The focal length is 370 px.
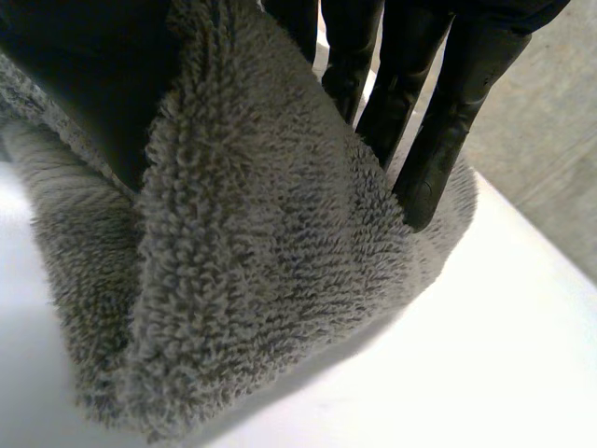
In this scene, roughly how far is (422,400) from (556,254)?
514mm

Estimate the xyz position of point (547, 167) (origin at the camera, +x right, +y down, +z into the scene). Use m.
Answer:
(0.412, -0.088, 0.596)

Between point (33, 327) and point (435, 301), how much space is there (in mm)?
196

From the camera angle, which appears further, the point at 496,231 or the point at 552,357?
the point at 496,231

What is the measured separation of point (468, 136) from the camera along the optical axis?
683 millimetres

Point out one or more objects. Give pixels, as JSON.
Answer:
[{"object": "towel", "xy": [253, 281]}]

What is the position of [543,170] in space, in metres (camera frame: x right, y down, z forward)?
(0.408, -0.083, 0.599)

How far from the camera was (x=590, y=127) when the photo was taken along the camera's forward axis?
0.557m

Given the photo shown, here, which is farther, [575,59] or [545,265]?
[575,59]

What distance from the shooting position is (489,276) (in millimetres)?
297

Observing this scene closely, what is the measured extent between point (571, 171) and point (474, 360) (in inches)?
20.82

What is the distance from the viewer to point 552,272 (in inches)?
17.31

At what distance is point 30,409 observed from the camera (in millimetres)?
84

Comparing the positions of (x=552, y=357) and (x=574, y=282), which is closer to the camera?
(x=552, y=357)

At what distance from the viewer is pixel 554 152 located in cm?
58.9

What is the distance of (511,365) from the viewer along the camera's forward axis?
214 millimetres

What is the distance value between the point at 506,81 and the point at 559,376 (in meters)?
0.563

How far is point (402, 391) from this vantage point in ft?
0.493
